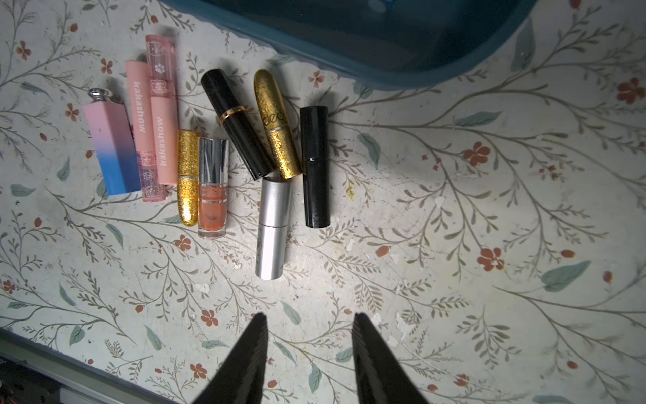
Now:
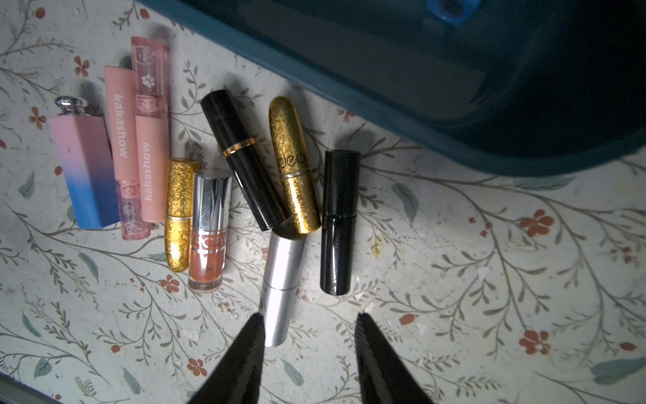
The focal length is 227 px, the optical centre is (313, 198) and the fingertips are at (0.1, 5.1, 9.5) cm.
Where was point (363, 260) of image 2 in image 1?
[341, 202]
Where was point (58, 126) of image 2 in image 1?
[90, 111]
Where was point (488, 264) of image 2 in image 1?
[442, 194]
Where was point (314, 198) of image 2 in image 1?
[294, 150]
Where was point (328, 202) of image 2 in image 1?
[305, 149]
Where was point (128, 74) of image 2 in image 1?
[144, 65]
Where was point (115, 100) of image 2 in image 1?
[134, 86]
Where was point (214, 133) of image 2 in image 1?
[212, 104]
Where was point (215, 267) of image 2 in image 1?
[219, 217]
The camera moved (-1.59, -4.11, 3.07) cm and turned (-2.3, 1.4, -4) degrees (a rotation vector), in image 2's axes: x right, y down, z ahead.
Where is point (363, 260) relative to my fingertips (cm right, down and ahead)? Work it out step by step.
Match in image 1: (341, 202)
Lens distortion: small
Without the rotation = (341, 202) rotated by (2.3, -1.4, 4) degrees = (335, 195)
Shift in y = 195 − 260 = -65 px
Pixels from centre = 195 − 198 = -3 px
Depth = (focal length × move down − pixels from centre × move ahead) ÷ shift = (227 × (-4.11) − (-3) × 3.07) ÷ (-65) = (-932.97 − (-9.21)) ÷ (-65) = -923.76 ÷ (-65) = 14.2 cm
Right of the camera ≈ 3.2 cm
Down from the camera ≈ 3.6 cm
Offset = (right, down, depth) − fingertips = (3.2, 3.6, 14.2) − (0.1, 5.1, 9.5) = (3.1, -1.5, 4.7) cm
Between the fingers? no
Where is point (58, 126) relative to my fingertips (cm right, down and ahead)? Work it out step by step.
Match in image 1: (90, 111)
Lens distortion: small
Without the rotation = (90, 111) rotated by (2.3, -1.4, 4) degrees = (82, 82)
Shift in y = 82 − 126 = -44 px
Pixels from centre = 82 − 198 = -116 px
Depth = (focal length × move down − pixels from centre × move ahead) ÷ shift = (227 × (-4.11) − (-116) × 3.07) ÷ (-44) = (-932.97 − (-356.12)) ÷ (-44) = -576.85 ÷ (-44) = 13.1 cm
Right of the camera ≈ -14.8 cm
Down from the camera ≈ -3.9 cm
Offset = (right, down, depth) − fingertips = (-14.8, -3.9, 13.1) − (0.1, 5.1, 9.5) = (-14.9, -9.0, 3.6) cm
Between the fingers? no
